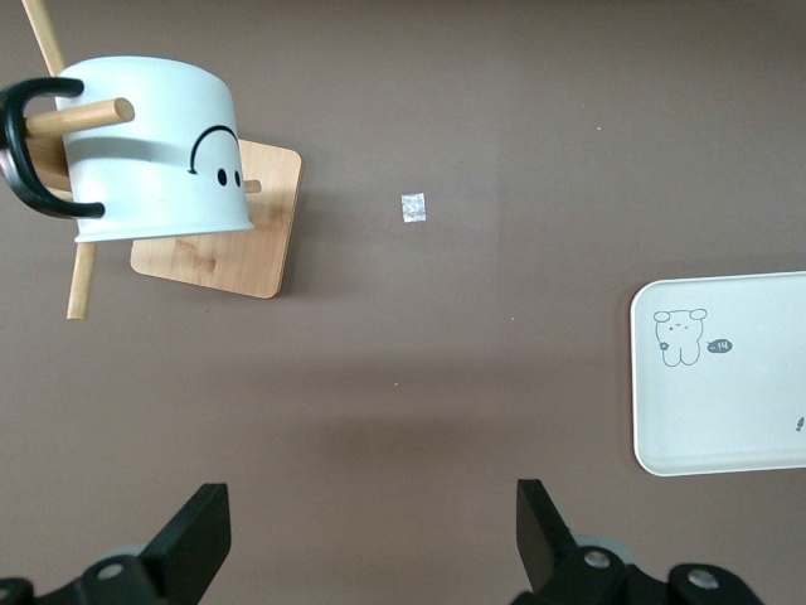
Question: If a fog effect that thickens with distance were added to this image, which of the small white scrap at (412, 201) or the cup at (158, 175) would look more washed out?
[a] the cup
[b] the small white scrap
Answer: [b]

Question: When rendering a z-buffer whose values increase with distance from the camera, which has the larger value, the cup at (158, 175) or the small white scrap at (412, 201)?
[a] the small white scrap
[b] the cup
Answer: [a]

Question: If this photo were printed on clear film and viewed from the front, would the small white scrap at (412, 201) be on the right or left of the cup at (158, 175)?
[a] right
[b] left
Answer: [a]

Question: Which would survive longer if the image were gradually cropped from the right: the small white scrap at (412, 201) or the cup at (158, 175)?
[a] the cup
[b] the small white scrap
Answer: [a]

